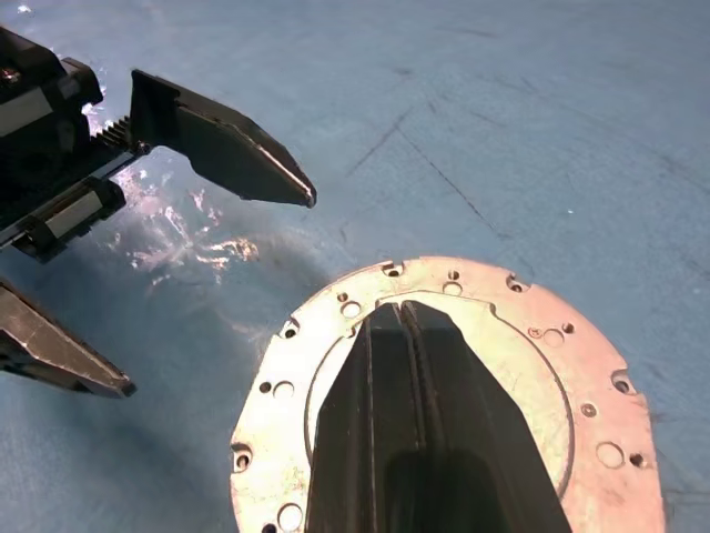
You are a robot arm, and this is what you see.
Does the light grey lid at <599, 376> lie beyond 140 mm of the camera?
No.
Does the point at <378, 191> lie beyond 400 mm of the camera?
No.
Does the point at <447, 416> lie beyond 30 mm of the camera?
Yes.
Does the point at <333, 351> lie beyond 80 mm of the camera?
Yes.
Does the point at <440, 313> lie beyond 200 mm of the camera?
No.
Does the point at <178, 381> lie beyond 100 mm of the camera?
Yes.
